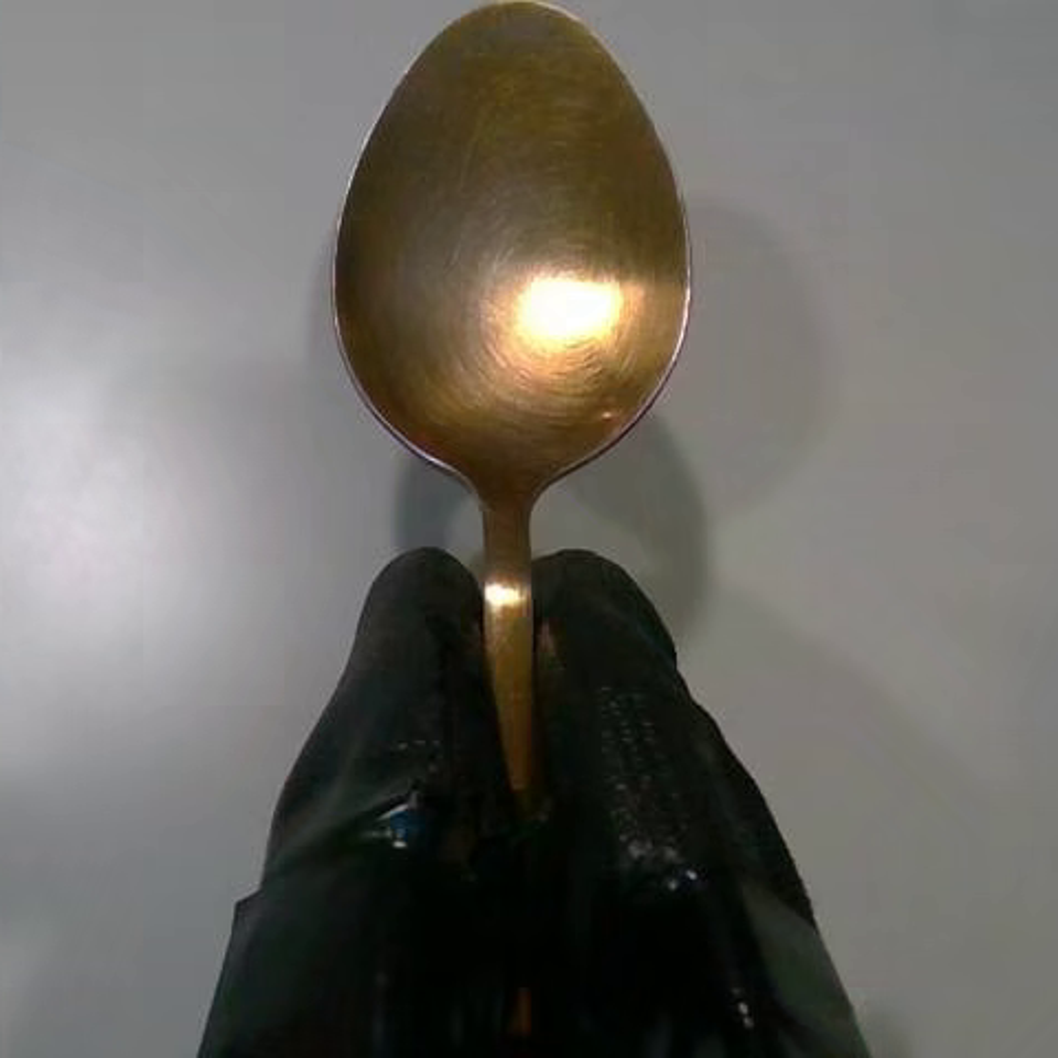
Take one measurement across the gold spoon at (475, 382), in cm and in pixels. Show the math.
True span ≈ 3.7 cm
Edge pixels: (341, 338), (625, 433)
Apparent span = √((625 - 341)² + (433 - 338)²) = 299 px
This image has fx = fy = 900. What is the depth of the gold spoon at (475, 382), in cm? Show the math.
Distance from the camera = focal length · true span / apparent span = 900 · 3.7 / 299 = 11.1 cm
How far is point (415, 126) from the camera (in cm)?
11.0
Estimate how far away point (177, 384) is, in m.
0.144
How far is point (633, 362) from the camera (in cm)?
11.0
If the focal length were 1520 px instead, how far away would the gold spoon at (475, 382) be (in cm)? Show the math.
Distance from the camera = focal length · true span / apparent span = 1520 · 3.7 / 299 = 18.8 cm
